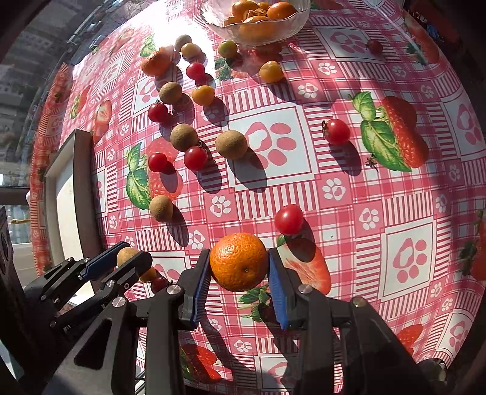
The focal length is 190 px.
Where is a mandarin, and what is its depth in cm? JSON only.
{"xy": [239, 262], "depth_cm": 9.7}
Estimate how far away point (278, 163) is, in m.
0.153
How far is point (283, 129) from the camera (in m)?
0.151
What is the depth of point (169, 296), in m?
0.070
